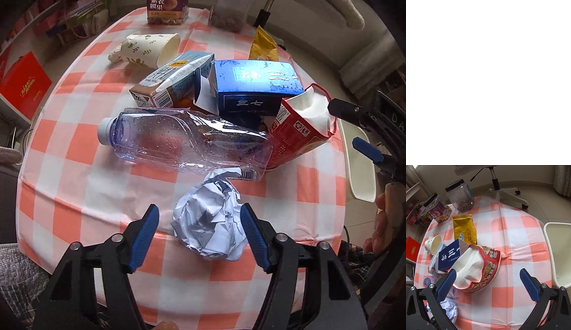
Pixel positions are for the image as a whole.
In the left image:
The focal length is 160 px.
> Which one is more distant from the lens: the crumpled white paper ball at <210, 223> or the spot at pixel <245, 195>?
spot at pixel <245, 195>
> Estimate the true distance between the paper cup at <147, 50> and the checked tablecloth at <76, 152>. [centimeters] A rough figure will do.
17
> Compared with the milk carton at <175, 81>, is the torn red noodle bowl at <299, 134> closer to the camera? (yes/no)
Yes
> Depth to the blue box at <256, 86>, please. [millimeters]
141
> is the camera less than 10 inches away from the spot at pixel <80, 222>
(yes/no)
Yes
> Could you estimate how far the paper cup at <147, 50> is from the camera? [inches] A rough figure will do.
7
